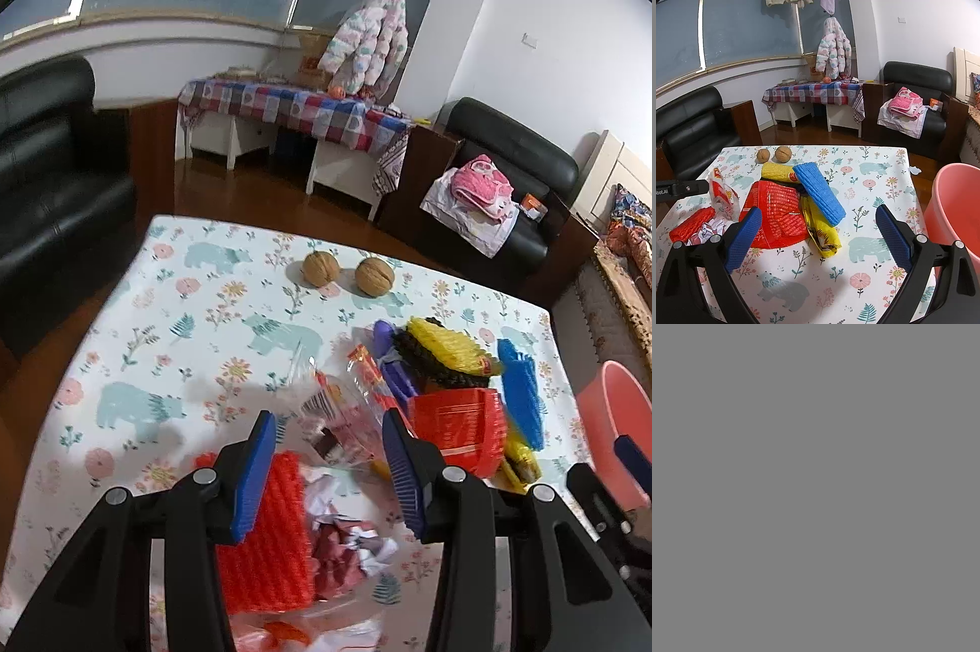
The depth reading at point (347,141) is 119.4 centimetres.
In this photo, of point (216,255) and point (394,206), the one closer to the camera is point (216,255).
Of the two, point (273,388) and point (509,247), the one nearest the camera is point (273,388).
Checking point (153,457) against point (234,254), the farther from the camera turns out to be point (234,254).
